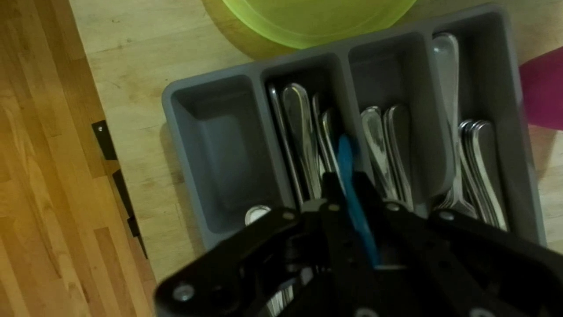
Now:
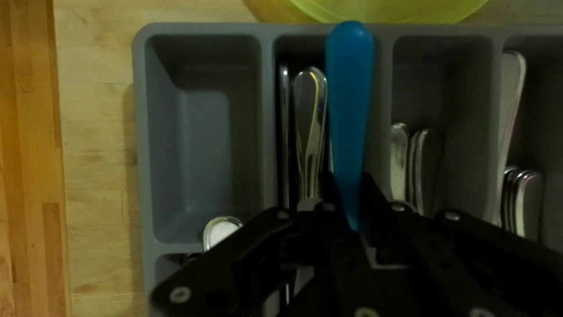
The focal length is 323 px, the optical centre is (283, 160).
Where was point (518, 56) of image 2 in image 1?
[449, 36]
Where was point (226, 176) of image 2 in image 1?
[249, 176]
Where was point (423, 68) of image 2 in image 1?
[381, 59]
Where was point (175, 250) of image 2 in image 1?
[226, 237]
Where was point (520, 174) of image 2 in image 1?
[473, 125]
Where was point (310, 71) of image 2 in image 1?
[292, 86]
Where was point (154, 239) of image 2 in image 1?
[209, 232]
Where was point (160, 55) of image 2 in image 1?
[181, 101]
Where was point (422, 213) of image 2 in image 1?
[403, 171]
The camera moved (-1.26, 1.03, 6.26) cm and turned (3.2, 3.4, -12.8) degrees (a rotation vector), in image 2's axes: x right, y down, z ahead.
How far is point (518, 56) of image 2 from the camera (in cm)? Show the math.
In image 1: (449, 36)
Lens distortion: small
Without the rotation = (449, 36) rotated by (-3.2, -3.4, 12.8) degrees = (443, 95)
Shift in x = 443 - 518 = -75 px
Pixels from centre = 443 - 283 = 160 px
Depth = (focal length * move right - pixels from centre * move ahead) / shift = (323 * (-1.26) - 160 * 6.26) / (-75) = (-406.98 - 1001.6) / (-75) = -1408.58 / (-75) = 18.8 cm
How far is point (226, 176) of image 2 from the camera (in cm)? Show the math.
In image 1: (249, 176)
Lens distortion: small
Without the rotation = (249, 176) rotated by (-3.2, -3.4, 12.8) degrees = (225, 184)
Shift in y = 184 - 176 = 8 px, too small to triangulate
Estimated depth: about 21.2 cm
